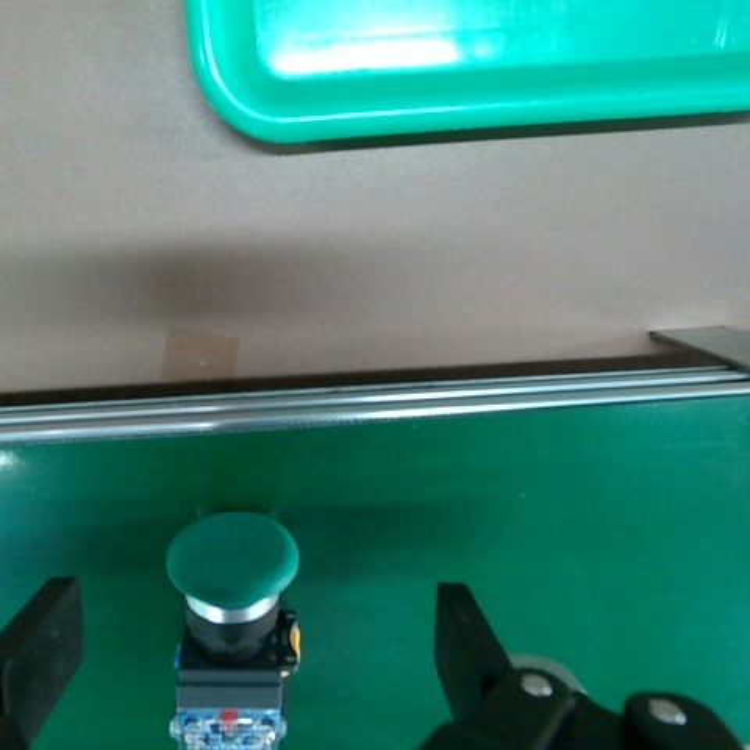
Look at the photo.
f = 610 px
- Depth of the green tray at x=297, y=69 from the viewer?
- approx. 21.7 cm
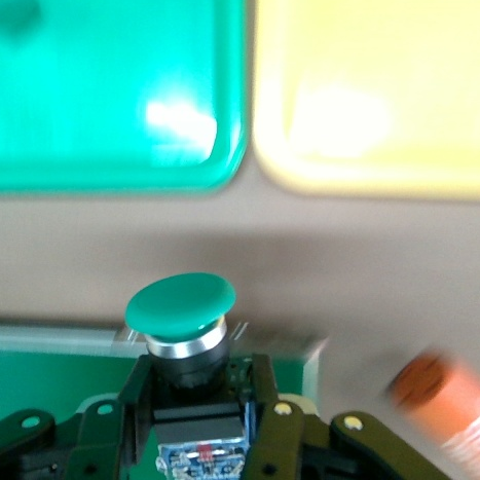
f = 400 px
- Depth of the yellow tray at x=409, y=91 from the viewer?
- approx. 25.4 cm
